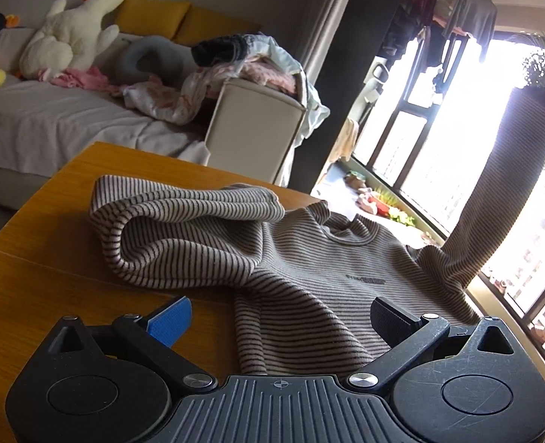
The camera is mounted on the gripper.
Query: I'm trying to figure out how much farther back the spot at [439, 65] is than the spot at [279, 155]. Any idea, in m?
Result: 1.279
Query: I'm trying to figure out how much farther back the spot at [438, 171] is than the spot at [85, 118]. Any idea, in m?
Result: 1.727
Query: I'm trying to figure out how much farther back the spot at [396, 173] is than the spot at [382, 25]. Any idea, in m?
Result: 1.894
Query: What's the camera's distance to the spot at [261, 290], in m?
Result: 0.179
